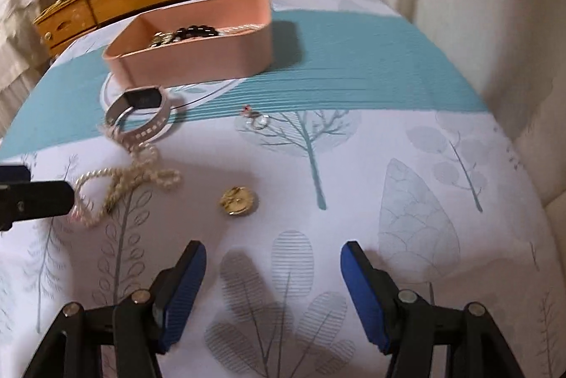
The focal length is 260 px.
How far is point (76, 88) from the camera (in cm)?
25.8
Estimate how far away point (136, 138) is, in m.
0.178
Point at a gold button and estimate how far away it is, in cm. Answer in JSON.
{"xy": [236, 200], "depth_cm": 15.1}
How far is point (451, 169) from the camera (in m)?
0.160
